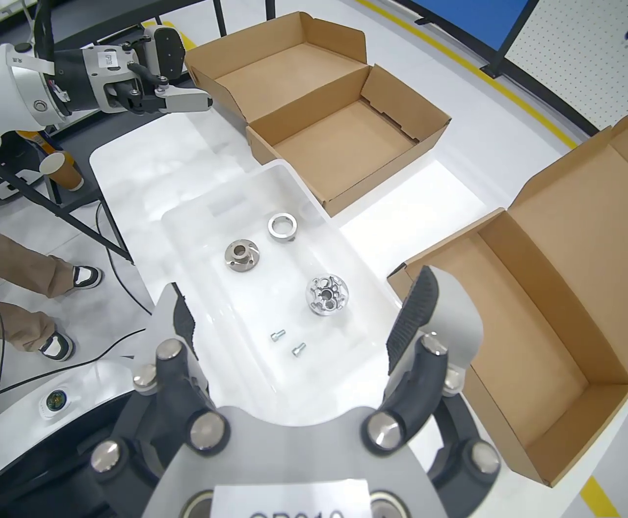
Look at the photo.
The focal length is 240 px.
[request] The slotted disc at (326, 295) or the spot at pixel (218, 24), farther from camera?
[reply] The spot at pixel (218, 24)
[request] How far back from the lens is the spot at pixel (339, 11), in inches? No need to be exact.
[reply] Approx. 61 in
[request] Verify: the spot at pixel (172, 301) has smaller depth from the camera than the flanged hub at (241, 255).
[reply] Yep
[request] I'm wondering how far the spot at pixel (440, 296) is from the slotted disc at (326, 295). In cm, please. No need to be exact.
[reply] Approx. 25 cm
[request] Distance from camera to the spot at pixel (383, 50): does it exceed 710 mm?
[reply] Yep
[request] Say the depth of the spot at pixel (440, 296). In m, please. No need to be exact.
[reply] Approx. 0.08 m
